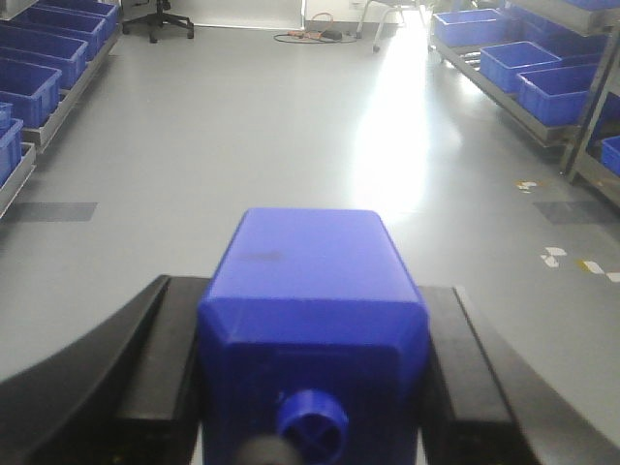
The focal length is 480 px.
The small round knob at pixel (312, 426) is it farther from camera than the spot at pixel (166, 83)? No
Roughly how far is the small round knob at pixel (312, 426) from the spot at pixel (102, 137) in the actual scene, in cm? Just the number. 260.4
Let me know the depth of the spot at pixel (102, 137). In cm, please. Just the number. 245.0
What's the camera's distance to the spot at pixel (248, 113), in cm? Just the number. 278.9
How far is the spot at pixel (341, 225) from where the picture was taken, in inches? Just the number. 4.6
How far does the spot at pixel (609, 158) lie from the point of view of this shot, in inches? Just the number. 79.1
